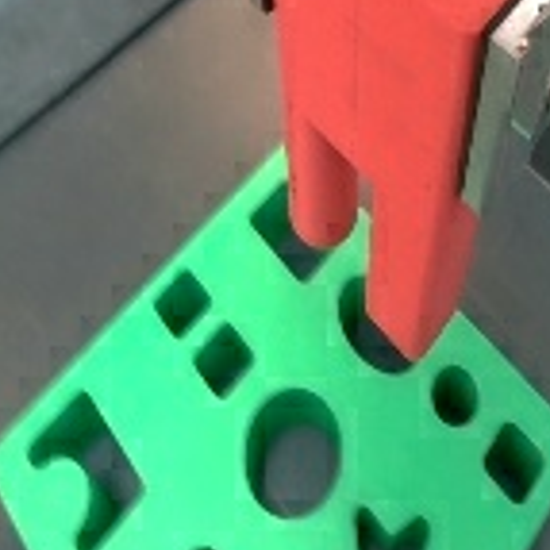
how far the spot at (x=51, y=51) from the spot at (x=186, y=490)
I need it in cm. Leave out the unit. 30.6
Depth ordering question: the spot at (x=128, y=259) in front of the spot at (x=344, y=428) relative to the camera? No.
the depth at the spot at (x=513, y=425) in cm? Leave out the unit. 31.9
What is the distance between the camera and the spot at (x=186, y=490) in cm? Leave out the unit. 32.8
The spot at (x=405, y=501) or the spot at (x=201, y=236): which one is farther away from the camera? spot at (x=201, y=236)
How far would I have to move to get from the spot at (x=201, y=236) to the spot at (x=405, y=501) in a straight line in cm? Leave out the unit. 17.0
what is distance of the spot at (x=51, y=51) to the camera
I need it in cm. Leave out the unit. 49.5
